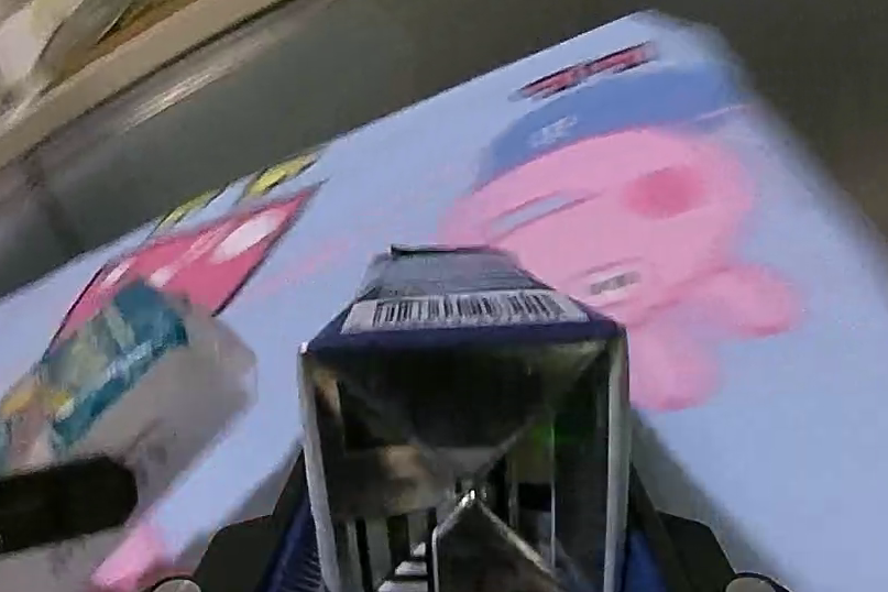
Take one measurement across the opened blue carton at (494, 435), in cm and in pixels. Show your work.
True size ≈ 4.5 cm
Edges: (303, 441), (630, 431)
Size in the image = √((630 - 303)² + (441 - 431)²) = 327 px
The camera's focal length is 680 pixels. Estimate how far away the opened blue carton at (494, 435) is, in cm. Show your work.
Distance from the camera = focal length · true size / size in the image = 680 · 4.5 / 327 = 9.4 cm
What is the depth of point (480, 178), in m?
0.333
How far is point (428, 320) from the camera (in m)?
0.097
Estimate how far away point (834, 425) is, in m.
0.158
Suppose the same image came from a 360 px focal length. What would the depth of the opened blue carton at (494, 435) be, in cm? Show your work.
Distance from the camera = focal length · true size / size in the image = 360 · 4.5 / 327 = 5.0 cm
